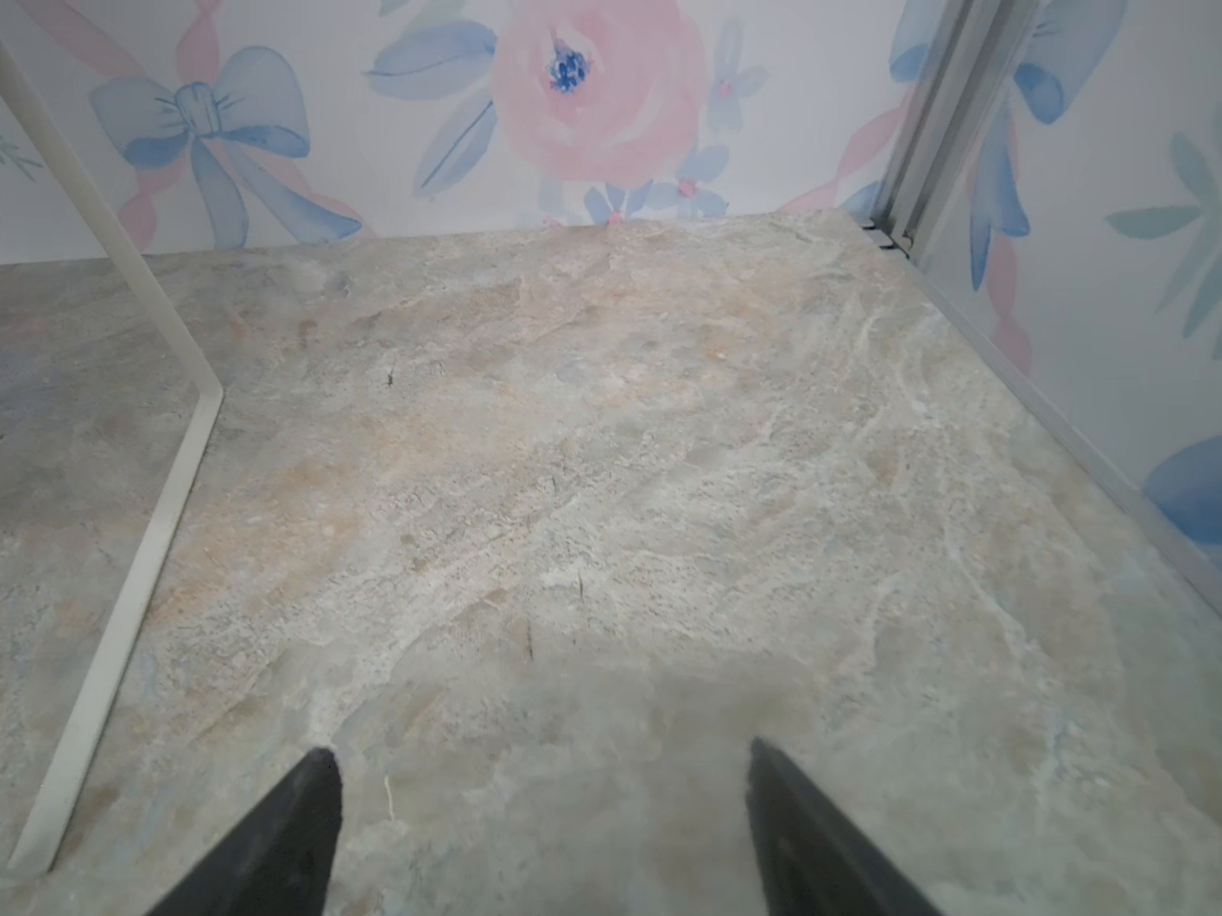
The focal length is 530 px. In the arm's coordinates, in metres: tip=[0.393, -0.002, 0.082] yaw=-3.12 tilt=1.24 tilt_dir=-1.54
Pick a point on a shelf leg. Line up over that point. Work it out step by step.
Shelf leg: pixel (170, 493)
Where the gripper would land: (550, 869)
Offset right in the image ≈ -0.167 m
Offset up in the image ≈ 0.134 m
Image right, in the arm's axes = (cos(yaw), sin(yaw)) = (cos(-3.12), sin(-3.12)) = (-1.000, -0.022)
Image up, in the arm's axes = (-sin(yaw), cos(yaw)) = (0.022, -1.000)
Move = offset right · image right + offset up · image up = -0.167 · (-1.000, -0.022) + 0.134 · (0.022, -1.000) = (0.170, -0.130) m
Goal = tip + move = (0.393, -0.002) + (0.170, -0.130) = (0.563, -0.132) m
Length of the move = √(0.170² + (-0.130)²) = 0.214 m
Lined up before moving (within 0.02 m)? 0.214 ≥ 0.02, so no
